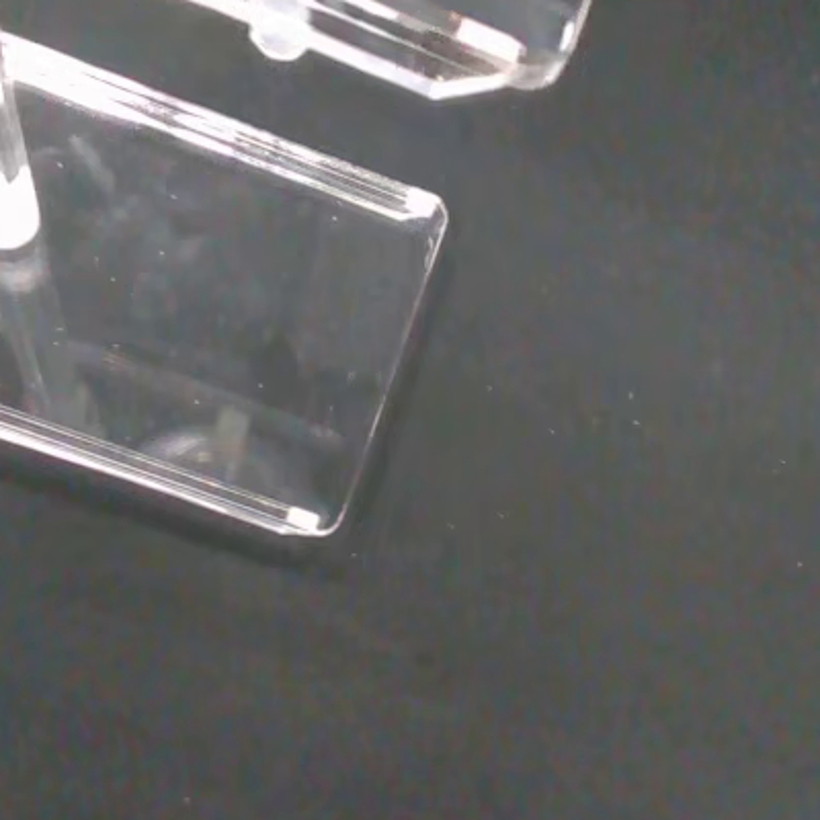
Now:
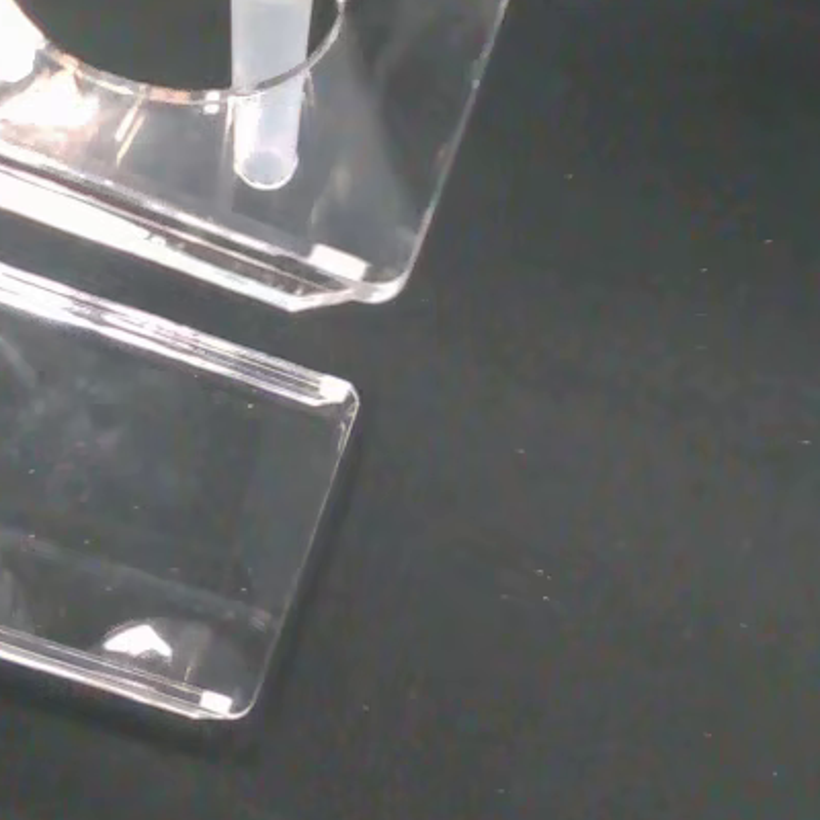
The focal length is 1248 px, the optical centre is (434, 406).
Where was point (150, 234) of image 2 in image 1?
[277, 4]
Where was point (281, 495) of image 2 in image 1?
[367, 312]
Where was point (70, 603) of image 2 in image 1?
[155, 416]
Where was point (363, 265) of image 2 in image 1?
[518, 45]
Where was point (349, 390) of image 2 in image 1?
[437, 204]
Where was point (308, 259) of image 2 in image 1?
[456, 36]
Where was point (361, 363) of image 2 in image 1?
[448, 176]
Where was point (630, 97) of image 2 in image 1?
out of view
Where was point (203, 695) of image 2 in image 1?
[290, 512]
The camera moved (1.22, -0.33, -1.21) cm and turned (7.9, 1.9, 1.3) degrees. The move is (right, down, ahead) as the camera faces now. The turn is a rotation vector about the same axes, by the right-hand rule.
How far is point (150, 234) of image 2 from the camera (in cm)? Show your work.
Same point in image 1: (277, 4)
Lens distortion: small
Corrected for the turn = (277, 4) rotated by (-7.9, -1.9, -1.3) degrees = (234, 190)
Shift in x = 234 - 150 = 84 px
Pixels from centre = 234 - 434 = -200 px
Depth = (focal length * move right - pixels from centre * move ahead) / shift = (1248 * 1.22 - (-200) * (-1.21)) / 84 = (1522.56 - 242) / 84 = 1280.56 / 84 = 15.2 cm
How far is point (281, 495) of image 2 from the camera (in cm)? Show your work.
Same point in image 1: (367, 312)
Lens distortion: small
Corrected for the turn = (367, 312) rotated by (-7.9, -1.9, -1.3) degrees = (325, 486)
Shift in x = 325 - 281 = 44 px
Pixels from centre = 325 - 434 = -109 px
Depth = (focal length * move right - pixels from centre * move ahead) / shift = (1248 * 1.22 - (-109) * (-1.21)) / 44 = (1522.56 - 131.89) / 44 = 1390.67 / 44 = 31.6 cm
